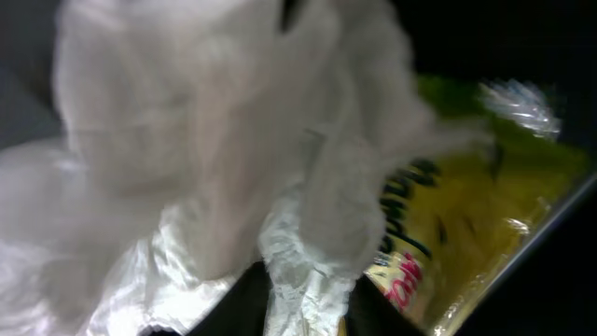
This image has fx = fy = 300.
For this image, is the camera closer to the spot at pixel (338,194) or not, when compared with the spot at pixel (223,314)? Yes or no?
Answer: no
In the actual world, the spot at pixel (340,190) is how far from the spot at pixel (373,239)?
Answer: It's about 0.7 inches.
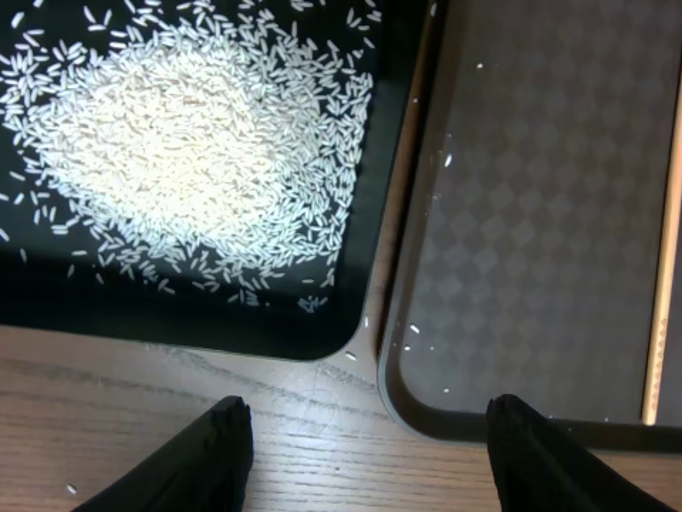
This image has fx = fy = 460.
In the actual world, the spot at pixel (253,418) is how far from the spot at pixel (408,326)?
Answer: It's about 3.9 inches.
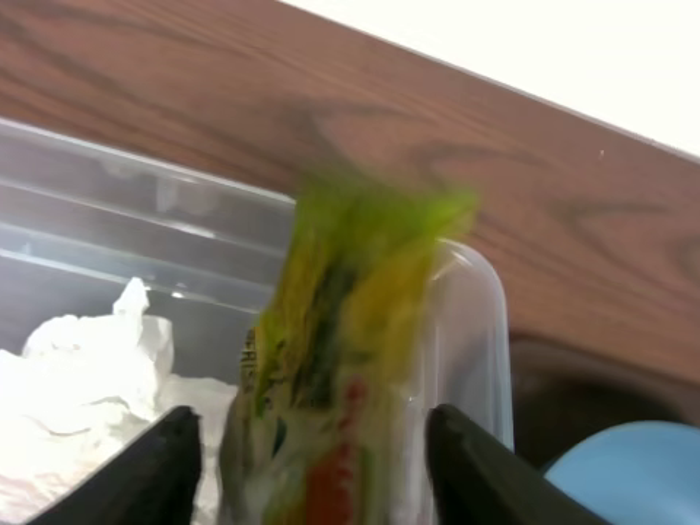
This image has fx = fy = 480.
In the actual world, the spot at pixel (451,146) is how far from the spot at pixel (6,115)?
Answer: It's about 10.7 inches.
